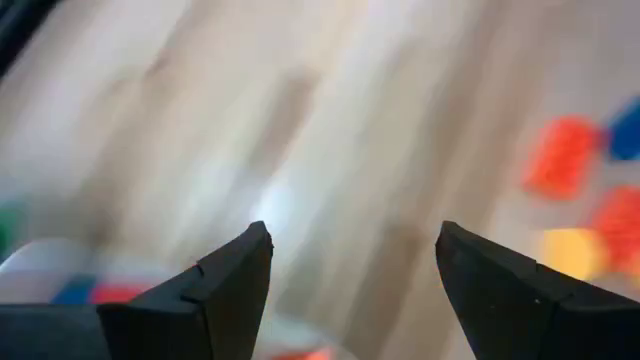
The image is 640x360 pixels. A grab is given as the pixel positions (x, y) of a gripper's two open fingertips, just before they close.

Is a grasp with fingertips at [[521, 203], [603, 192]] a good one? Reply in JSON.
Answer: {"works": false, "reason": "slips"}

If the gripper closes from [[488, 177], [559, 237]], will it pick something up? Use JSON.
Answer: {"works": false, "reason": "misses"}

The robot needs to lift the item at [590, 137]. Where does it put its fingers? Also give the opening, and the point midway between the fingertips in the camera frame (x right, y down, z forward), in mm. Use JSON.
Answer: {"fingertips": [[520, 134], [589, 192]], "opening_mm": 74, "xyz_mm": [195, -16, 270]}

